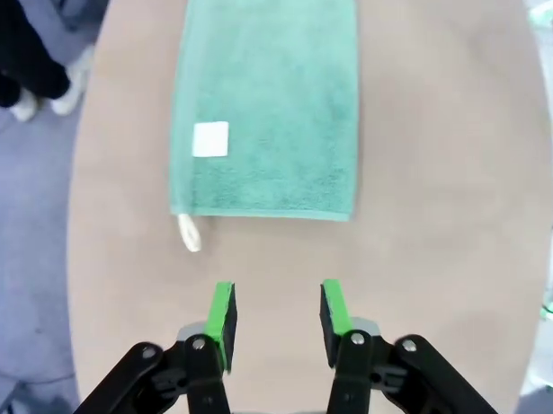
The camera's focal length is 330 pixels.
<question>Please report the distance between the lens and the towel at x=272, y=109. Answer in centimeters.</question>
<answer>roughly 29.4 cm</answer>
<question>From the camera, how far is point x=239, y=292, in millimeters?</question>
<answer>roughly 295 mm</answer>
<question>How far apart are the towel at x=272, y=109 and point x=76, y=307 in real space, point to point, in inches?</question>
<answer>roughly 10.9 in</answer>
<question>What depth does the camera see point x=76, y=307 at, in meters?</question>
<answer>roughly 0.277 m</answer>
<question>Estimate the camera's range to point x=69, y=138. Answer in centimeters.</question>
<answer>roughly 110.4 cm</answer>
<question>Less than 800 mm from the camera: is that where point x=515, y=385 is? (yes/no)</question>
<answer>yes</answer>
